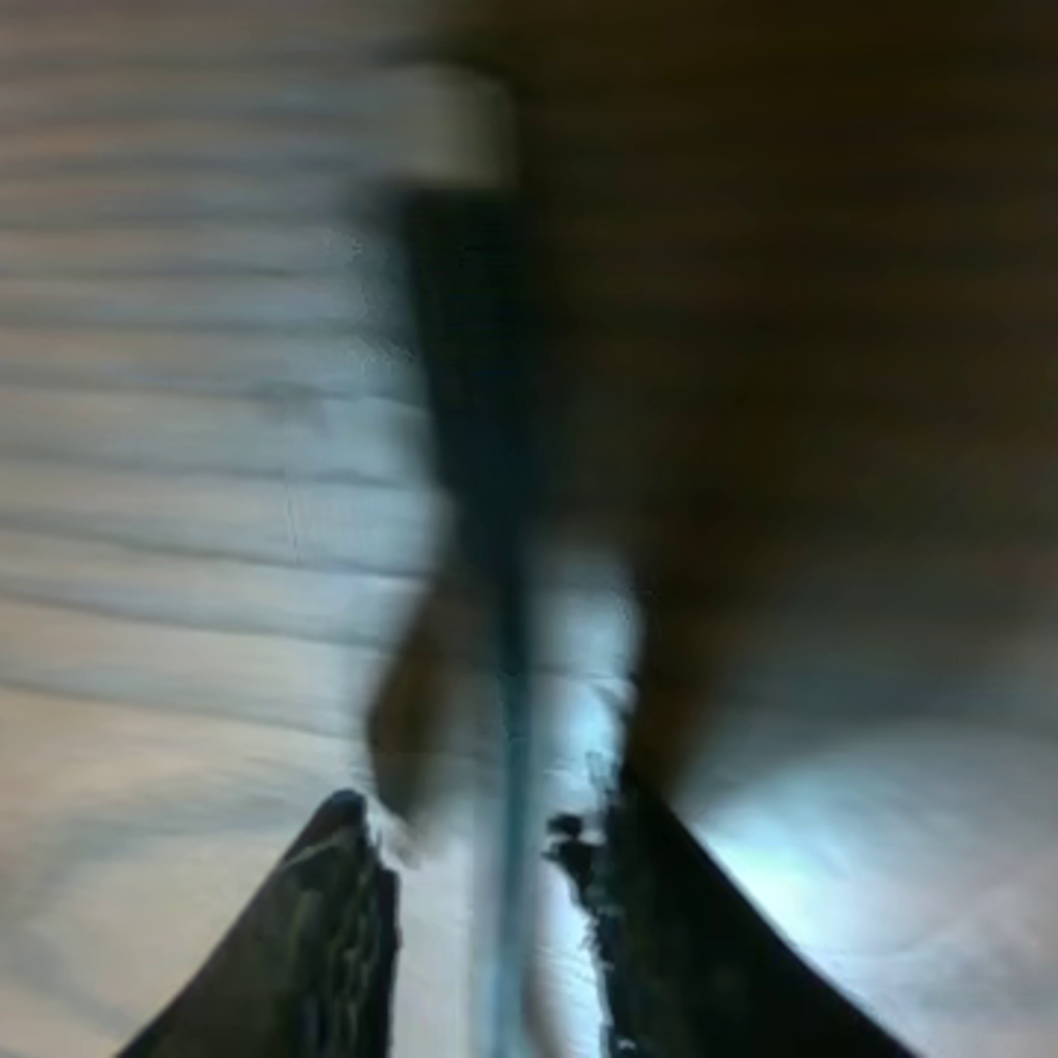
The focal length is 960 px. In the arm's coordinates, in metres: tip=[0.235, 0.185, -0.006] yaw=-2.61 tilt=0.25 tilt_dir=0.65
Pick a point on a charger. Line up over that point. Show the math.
Charger: pixel (474, 439)
Spot straight below the gripper: (478, 830)
Error right in the picture ≈ 0.000 m
Error up in the picture ≈ 0.045 m
Picture right, in the arm's axes = (cos(yaw), sin(yaw)) = (cos(-2.61), sin(-2.61)) = (-0.862, -0.507)
Picture up, in the arm's axes = (-sin(yaw), cos(yaw)) = (0.507, -0.862)
Move = error right * picture right + error up * picture up = 0.000 * (-0.862, -0.507) + 0.045 * (0.507, -0.862) = (0.023, -0.039) m
New position = tip + move = (0.235, 0.185) + (0.023, -0.039) = (0.258, 0.146) m
Length of the move = sqrt(0.023^2 + (-0.039)^2) = 0.045 m
Lined up before the move (within 0.02 m)? 0.045 >= 0.02, so no
